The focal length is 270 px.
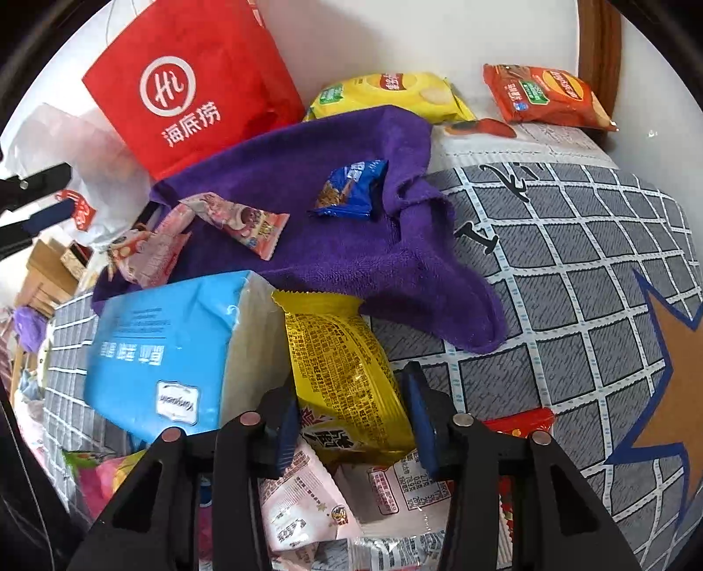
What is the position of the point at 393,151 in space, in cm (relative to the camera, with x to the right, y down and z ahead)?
(2.8, -11.3, 18.5)

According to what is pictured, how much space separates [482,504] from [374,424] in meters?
0.053

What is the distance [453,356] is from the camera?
12.5 cm

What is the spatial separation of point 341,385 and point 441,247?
0.077 meters

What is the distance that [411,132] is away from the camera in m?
0.194

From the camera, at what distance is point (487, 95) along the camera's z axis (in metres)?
0.277

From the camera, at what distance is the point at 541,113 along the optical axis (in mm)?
211

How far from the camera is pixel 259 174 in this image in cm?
25.6

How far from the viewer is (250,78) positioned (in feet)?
0.631

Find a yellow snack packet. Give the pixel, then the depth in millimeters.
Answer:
(343, 374), 96 millimeters

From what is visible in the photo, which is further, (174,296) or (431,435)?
(174,296)

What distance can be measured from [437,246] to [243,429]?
0.357 ft

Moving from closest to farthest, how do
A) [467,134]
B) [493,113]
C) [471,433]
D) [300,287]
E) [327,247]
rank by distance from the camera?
[471,433] < [300,287] < [327,247] < [467,134] < [493,113]

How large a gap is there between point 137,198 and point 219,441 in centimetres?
43.4

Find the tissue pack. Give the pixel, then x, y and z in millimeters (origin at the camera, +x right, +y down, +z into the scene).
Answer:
(167, 343), at (-83, 20, 97)

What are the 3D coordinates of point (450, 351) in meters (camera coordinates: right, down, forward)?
(0.046, 0.026, 0.127)

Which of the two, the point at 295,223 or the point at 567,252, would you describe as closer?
the point at 567,252

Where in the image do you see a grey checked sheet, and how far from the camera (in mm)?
(571, 286), 122 mm

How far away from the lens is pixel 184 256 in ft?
0.715

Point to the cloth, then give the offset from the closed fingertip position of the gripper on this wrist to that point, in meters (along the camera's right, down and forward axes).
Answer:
[307, 211], offset (-0.037, -0.101, 0.061)

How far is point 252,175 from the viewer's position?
260mm
